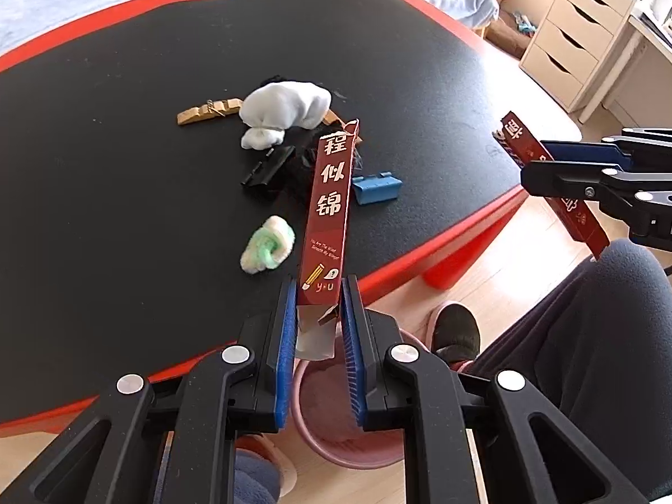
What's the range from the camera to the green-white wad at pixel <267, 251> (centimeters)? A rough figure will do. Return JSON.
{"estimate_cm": 20}
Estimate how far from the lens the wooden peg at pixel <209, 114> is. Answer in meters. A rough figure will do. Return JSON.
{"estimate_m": 0.27}
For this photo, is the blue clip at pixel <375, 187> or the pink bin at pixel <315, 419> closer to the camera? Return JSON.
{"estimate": "blue clip"}
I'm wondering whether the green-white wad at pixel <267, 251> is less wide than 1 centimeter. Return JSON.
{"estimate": false}
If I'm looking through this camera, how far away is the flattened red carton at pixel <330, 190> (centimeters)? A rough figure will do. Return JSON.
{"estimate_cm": 14}
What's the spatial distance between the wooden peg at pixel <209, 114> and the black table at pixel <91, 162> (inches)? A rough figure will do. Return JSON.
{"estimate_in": 4}
